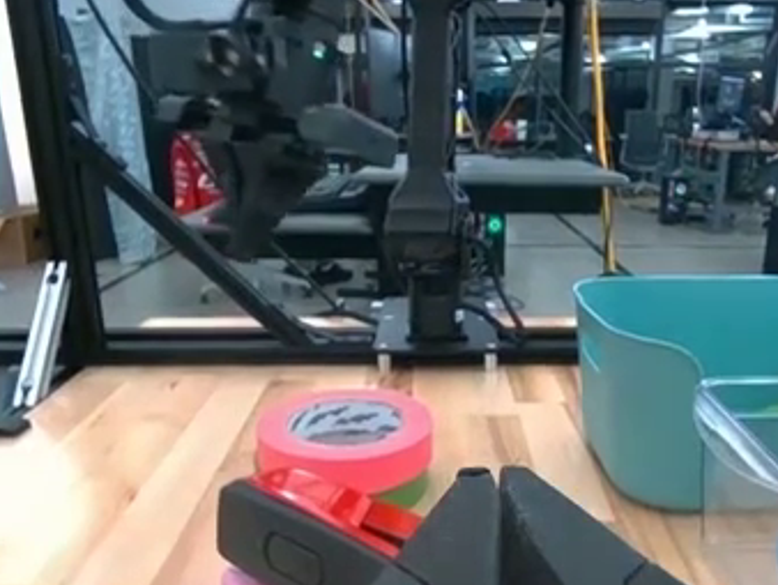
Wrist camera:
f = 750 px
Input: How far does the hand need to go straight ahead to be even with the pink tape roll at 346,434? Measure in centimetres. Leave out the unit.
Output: 35.1
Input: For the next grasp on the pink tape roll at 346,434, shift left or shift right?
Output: left
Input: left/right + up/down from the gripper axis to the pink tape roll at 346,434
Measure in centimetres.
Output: left 6.7, then down 15.5
